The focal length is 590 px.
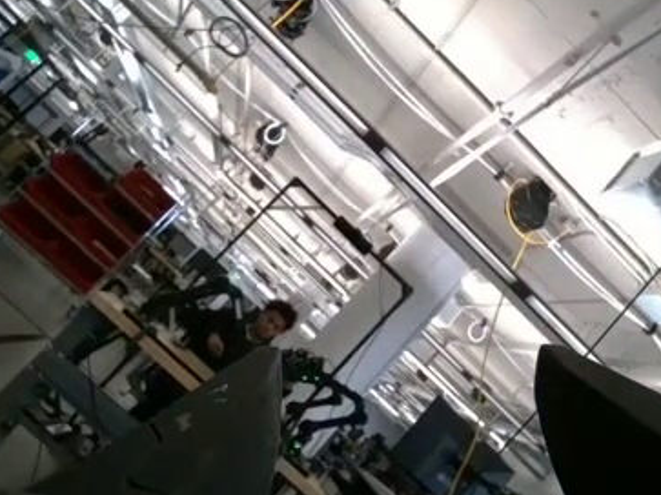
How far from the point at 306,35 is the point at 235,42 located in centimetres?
62.0

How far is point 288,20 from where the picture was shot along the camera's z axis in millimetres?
4164

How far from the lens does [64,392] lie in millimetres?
2540

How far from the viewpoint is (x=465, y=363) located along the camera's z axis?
4.821 m

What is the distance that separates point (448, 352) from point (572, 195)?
1.905m

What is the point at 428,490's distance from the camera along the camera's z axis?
9.043 ft

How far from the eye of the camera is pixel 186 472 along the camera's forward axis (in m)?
0.065

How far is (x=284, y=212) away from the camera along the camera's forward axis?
4.946m

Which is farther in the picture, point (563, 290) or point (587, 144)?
point (563, 290)

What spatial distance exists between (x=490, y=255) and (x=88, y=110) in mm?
3442

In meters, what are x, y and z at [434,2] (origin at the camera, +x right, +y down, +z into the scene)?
(0.583, -1.365, 3.338)

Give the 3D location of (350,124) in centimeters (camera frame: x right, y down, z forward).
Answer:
(12.6, -74.8, 365.5)

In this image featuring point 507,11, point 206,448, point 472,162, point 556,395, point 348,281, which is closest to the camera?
point 206,448

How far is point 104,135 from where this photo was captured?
500.6cm

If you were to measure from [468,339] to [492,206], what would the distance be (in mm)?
1291

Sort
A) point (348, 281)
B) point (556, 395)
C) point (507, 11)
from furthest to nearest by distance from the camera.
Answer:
point (348, 281) > point (507, 11) > point (556, 395)

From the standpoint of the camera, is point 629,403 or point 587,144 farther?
point 587,144

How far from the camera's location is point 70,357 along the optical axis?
8.728 ft

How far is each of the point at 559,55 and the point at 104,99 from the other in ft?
12.025

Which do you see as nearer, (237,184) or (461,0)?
(461,0)

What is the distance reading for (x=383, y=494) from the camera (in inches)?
108.03

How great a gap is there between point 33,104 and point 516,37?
354.1 cm

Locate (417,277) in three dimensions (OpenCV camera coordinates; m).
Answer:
(0.620, 0.215, 4.146)
